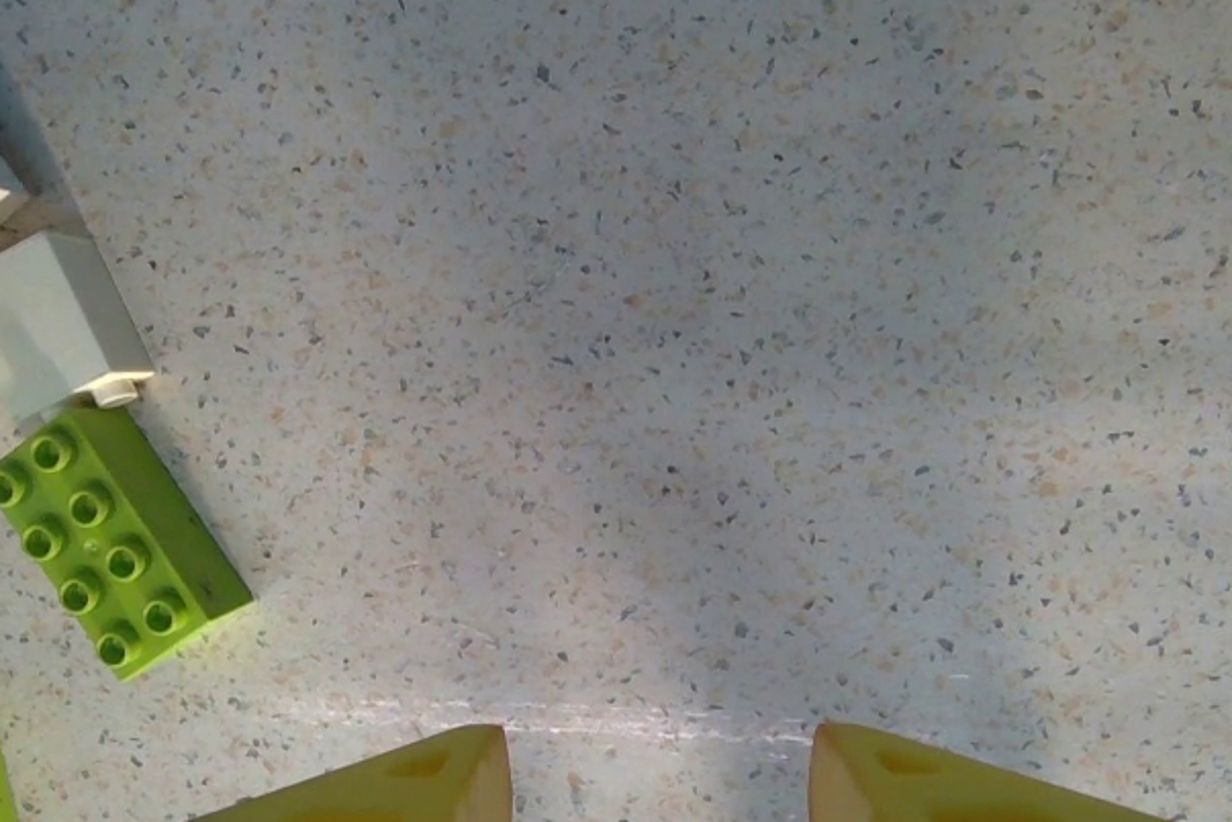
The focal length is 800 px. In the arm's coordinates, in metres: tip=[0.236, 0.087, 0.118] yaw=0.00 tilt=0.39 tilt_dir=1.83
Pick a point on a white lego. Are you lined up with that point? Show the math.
White lego: pixel (64, 338)
Spot straight below the gripper: (700, 569)
Gap right in the picture ≈ -0.157 m
Gap up in the picture ≈ 0.059 m
Picture right, in the arm's axes = (cos(yaw), sin(yaw)) = (cos(0.00), sin(0.00)) = (1.000, 0.000)
Picture up, in the arm's axes = (-sin(yaw), cos(yaw)) = (0.000, 1.000)
Move = gap right × picture right + gap up × picture up = -0.157 × (1.000, 0.000) + 0.059 × (0.000, 1.000) = (-0.157, 0.059) m
Goal = tip + move = (0.236, 0.087) + (-0.157, 0.059) = (0.079, 0.146) m
Distance to move = √((-0.157)² + 0.059²) = 0.168 m
Lined up (within 0.02 m)? 0.168 ≥ 0.02, so no
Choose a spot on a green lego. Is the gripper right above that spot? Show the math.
Green lego: pixel (97, 510)
Spot straight below the gripper: (700, 569)
Gap right in the picture ≈ -0.149 m
Gap up in the picture ≈ 0.017 m
Picture right, in the arm's axes = (cos(yaw), sin(yaw)) = (cos(0.00), sin(0.00)) = (1.000, 0.000)
Picture up, in the arm's axes = (-sin(yaw), cos(yaw)) = (0.000, 1.000)
Move = gap right × picture right + gap up × picture up = -0.149 × (1.000, 0.000) + 0.017 × (0.000, 1.000) = (-0.149, 0.017) m
Goal = tip + move = (0.236, 0.087) + (-0.149, 0.017) = (0.087, 0.104) m
Distance to move = √((-0.149)² + 0.017²) = 0.150 m
Lined up (within 0.02 m)? 0.150 ≥ 0.02, so no
